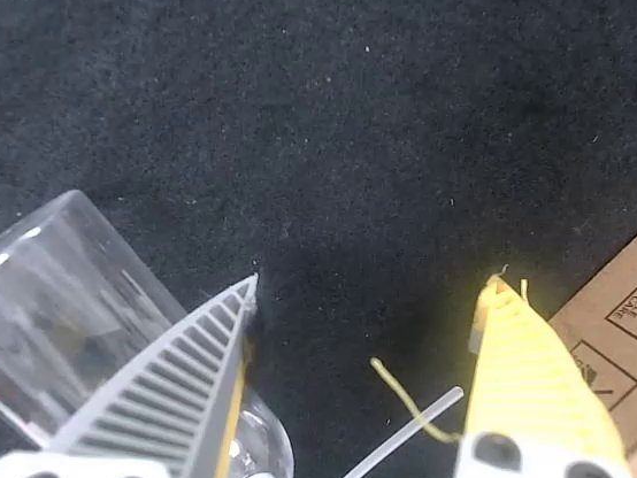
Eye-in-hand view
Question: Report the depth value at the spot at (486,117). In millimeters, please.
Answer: 142 millimeters

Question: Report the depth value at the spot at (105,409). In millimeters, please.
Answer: 83 millimeters

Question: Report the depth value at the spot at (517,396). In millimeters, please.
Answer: 94 millimeters

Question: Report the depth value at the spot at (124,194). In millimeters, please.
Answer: 133 millimeters

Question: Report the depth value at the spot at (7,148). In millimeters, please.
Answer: 126 millimeters

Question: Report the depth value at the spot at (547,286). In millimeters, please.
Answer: 159 millimeters

